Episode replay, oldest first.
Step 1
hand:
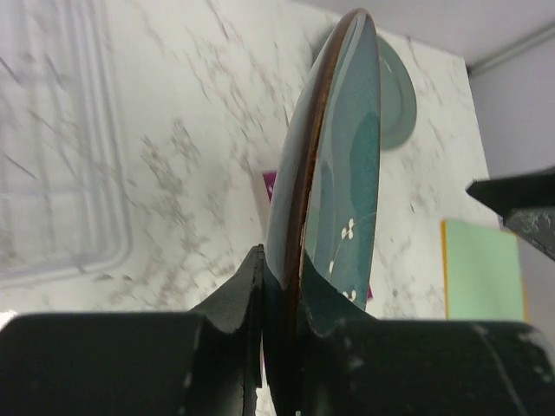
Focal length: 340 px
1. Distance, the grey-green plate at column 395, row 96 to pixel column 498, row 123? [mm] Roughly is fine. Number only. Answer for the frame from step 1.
357
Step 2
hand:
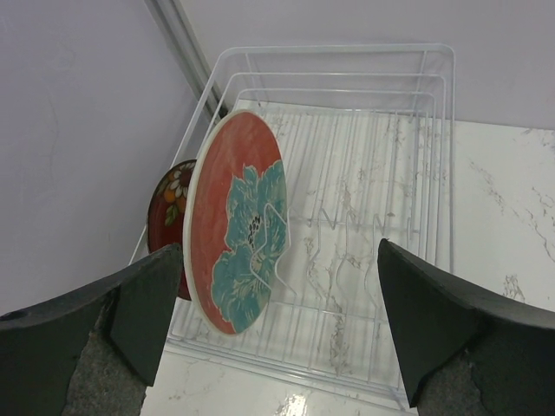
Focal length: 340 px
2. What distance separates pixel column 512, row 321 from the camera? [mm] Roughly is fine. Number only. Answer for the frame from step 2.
63
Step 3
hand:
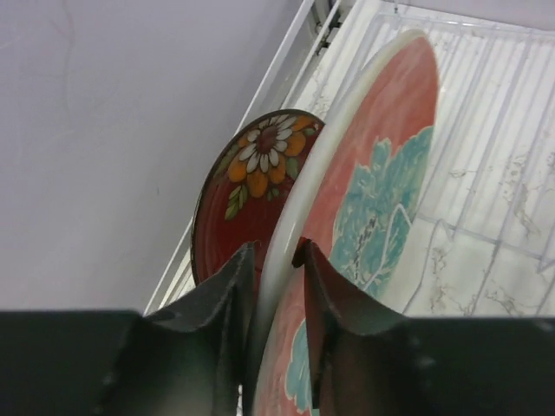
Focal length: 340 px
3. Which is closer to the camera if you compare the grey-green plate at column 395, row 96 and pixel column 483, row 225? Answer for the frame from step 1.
grey-green plate at column 395, row 96
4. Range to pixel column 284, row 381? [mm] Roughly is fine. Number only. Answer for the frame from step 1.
90
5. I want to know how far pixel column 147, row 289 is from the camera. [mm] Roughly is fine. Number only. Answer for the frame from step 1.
350
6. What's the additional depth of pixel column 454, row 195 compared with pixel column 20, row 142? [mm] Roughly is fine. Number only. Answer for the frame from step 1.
347
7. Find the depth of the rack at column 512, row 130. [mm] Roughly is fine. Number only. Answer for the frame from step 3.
295
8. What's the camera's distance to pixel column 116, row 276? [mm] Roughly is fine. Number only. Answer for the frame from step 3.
331
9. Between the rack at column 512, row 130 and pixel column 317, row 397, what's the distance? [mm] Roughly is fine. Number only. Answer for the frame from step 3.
303
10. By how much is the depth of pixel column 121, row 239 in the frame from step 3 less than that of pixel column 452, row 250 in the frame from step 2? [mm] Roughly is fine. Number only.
87
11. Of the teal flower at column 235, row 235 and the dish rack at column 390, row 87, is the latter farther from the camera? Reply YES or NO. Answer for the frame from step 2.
YES
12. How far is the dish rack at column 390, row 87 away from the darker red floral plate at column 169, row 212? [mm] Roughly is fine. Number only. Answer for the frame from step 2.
346
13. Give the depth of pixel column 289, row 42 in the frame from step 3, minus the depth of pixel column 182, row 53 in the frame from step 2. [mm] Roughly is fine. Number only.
-114
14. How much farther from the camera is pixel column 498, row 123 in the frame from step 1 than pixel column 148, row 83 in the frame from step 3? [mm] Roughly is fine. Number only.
508
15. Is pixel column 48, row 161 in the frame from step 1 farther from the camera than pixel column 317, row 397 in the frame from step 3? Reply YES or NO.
YES
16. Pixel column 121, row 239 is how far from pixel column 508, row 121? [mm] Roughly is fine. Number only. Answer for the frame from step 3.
368
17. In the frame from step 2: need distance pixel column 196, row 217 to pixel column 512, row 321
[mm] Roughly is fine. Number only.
227
